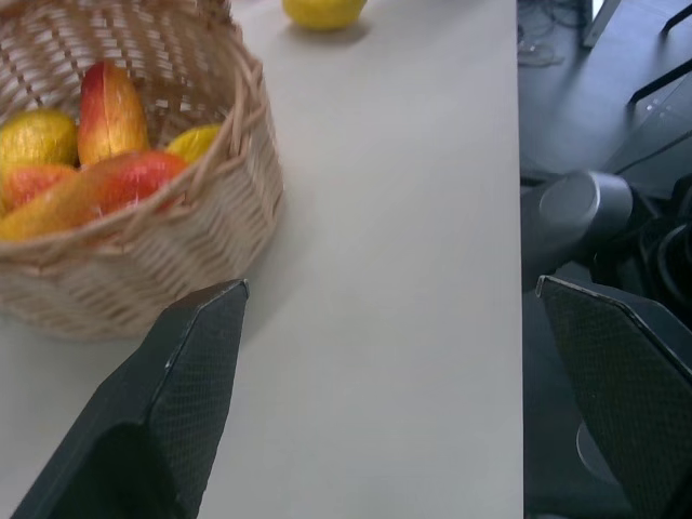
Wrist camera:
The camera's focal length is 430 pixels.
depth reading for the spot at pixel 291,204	29.4 centimeters
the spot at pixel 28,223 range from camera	19.8 centimeters
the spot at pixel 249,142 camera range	20.2 centimeters
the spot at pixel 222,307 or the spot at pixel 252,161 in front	The spot at pixel 222,307
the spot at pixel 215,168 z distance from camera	18.6 centimeters
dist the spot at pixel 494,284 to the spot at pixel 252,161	16.2 centimeters
